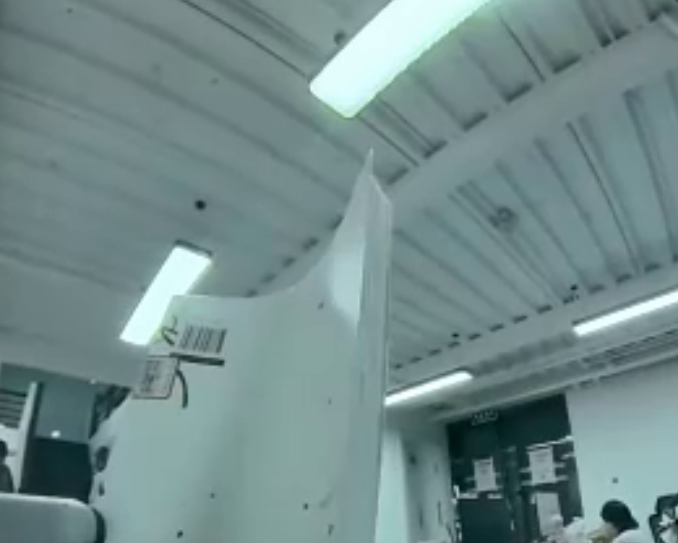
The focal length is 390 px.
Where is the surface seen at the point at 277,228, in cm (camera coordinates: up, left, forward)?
(26.5, 36.6, 247.2)

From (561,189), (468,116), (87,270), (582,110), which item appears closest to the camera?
(582,110)

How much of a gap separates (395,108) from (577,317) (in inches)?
93.84

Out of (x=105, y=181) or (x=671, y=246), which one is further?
(x=671, y=246)

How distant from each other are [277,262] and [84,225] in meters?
1.240

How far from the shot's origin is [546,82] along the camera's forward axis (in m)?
1.681

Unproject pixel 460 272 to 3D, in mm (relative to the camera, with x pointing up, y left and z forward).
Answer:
(16, -880, 2895)

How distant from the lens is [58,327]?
3173mm

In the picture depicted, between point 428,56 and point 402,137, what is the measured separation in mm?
417

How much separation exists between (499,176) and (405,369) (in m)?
2.550

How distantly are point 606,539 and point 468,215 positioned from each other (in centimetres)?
243.5

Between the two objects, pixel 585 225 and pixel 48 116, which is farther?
pixel 585 225

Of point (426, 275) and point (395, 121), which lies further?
point (426, 275)

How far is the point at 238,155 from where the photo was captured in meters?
2.031

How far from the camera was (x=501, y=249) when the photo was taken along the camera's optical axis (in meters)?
2.674

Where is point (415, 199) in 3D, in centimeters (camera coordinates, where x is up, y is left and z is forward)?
(37.1, -38.4, 207.3)

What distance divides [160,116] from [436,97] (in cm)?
122.4

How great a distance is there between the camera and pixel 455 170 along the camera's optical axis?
1.932m

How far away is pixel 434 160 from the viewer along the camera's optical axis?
2022mm

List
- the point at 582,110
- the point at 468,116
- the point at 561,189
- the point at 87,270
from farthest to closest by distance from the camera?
1. the point at 87,270
2. the point at 561,189
3. the point at 468,116
4. the point at 582,110

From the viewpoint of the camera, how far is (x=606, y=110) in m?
1.791

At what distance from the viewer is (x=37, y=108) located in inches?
64.43

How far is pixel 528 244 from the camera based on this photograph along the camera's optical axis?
262.7 centimetres
